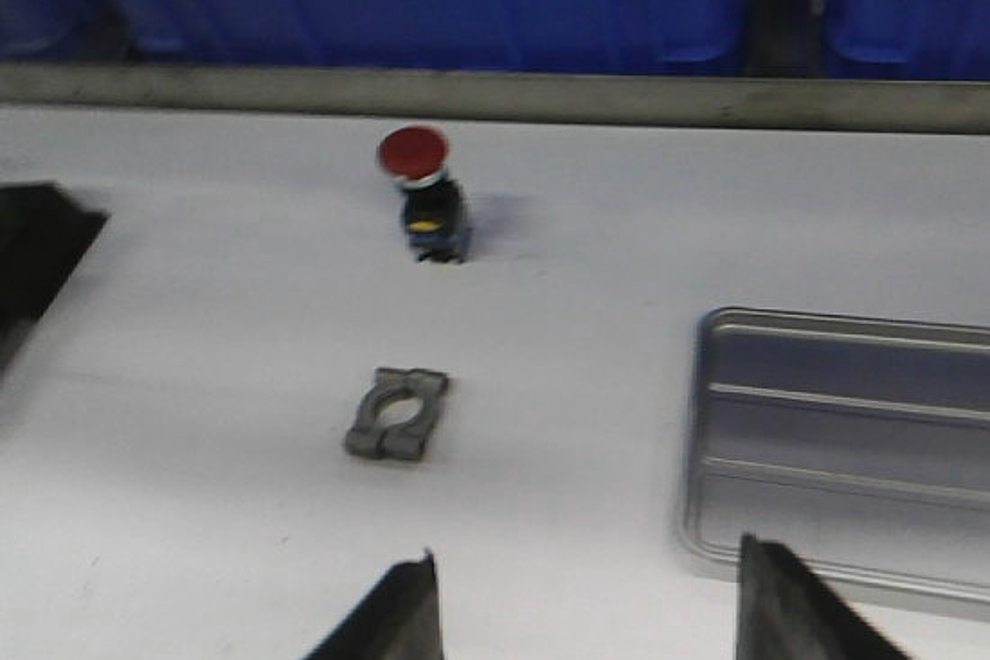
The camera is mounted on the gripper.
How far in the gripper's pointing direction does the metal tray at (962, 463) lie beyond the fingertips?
277 millimeters.
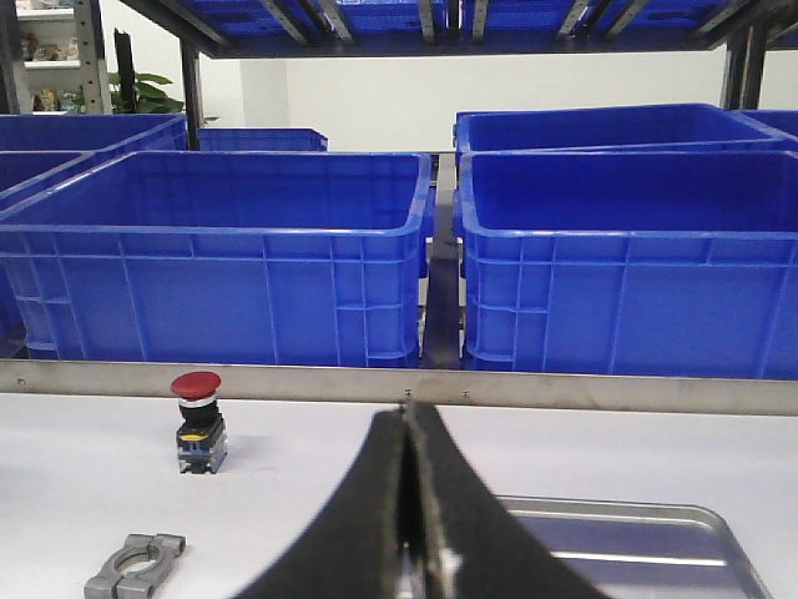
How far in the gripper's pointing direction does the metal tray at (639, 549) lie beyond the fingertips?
224 millimeters.
